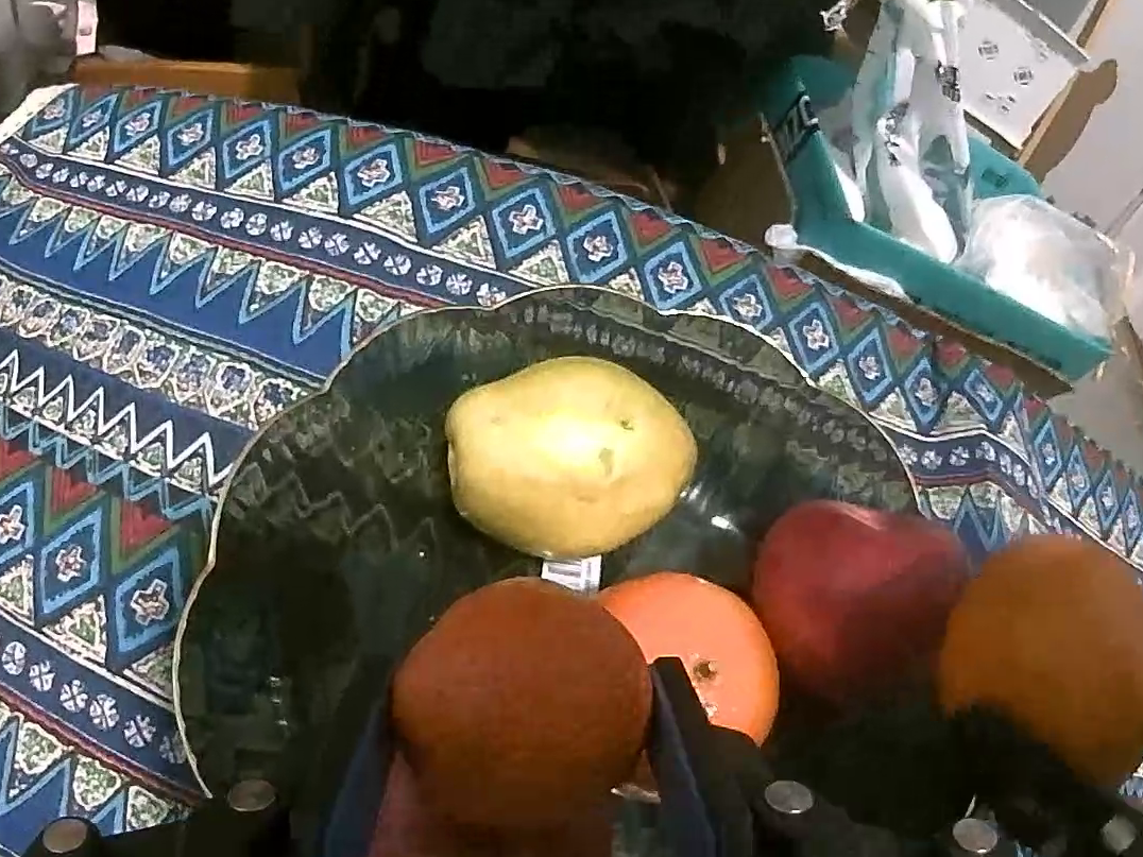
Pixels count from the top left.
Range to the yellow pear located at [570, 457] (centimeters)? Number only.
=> 17.9
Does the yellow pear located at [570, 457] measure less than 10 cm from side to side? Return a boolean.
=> true
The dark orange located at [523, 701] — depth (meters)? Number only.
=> 0.098
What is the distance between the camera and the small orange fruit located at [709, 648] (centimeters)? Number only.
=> 16.2
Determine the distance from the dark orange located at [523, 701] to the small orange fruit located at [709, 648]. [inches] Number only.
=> 3.2
